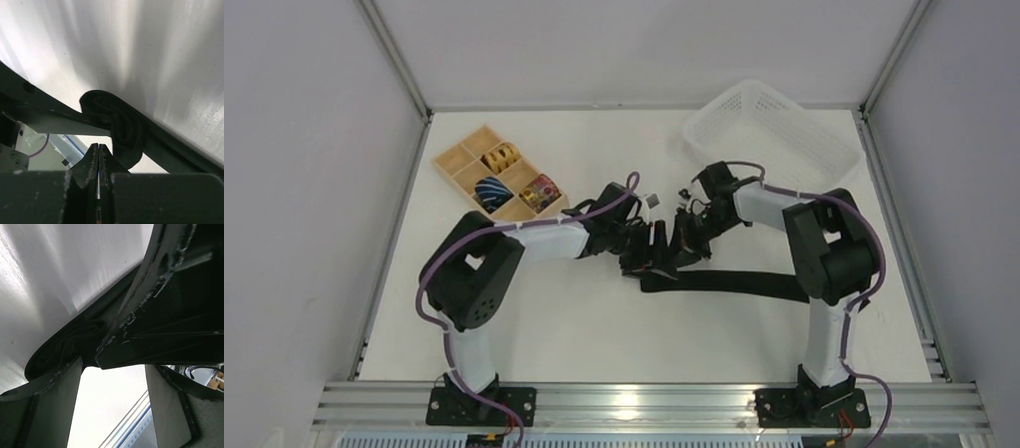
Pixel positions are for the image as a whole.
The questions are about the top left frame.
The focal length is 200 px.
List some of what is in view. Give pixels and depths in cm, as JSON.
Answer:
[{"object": "small loose coil", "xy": [116, 123], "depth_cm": 15.0}]

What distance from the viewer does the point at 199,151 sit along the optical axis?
4.95 inches

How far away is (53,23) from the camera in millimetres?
172

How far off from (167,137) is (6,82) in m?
0.11

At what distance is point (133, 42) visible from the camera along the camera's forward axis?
11.1cm

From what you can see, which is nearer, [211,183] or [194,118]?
[211,183]

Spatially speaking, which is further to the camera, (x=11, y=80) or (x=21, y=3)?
(x=21, y=3)

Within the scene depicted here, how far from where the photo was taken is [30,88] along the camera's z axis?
13.7cm

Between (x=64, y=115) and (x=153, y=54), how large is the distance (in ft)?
0.25

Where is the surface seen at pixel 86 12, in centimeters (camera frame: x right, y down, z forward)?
(-1.6, -6.4, 12.6)

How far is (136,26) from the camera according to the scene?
0.335 ft

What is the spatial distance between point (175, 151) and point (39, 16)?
172mm

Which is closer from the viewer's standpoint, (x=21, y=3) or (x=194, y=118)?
(x=194, y=118)

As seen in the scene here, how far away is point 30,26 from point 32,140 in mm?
894

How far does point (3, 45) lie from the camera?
1.401 ft

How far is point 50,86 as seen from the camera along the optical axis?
32.5cm

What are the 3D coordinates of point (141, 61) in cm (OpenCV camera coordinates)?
(1.7, -2.9, 11.6)

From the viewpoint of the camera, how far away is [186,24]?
81mm
